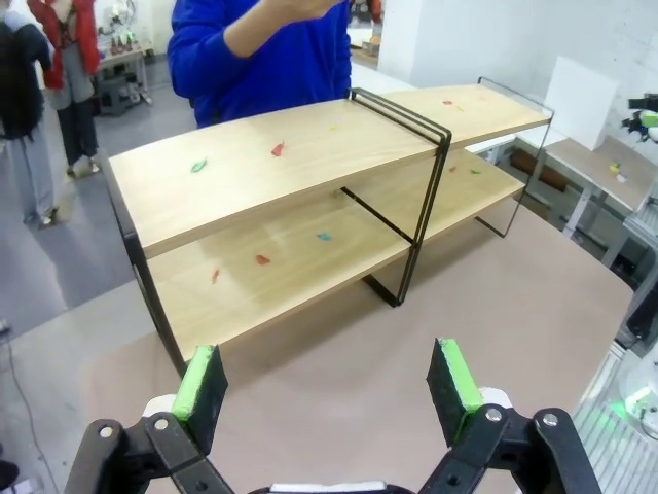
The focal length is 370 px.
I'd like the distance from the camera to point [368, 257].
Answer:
Somewhere near 60.6 cm.
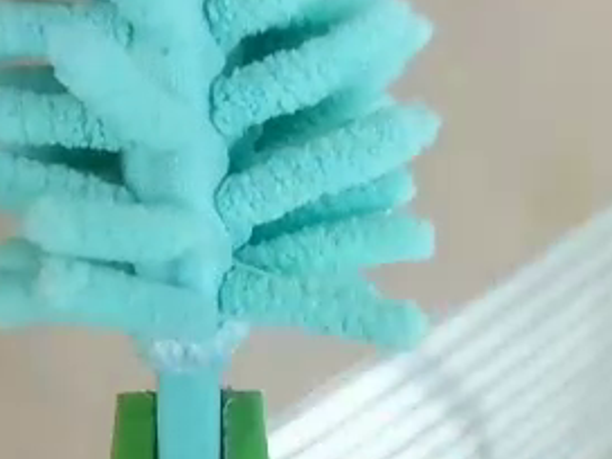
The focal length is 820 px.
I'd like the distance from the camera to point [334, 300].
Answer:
Somewhere near 11.8 cm.
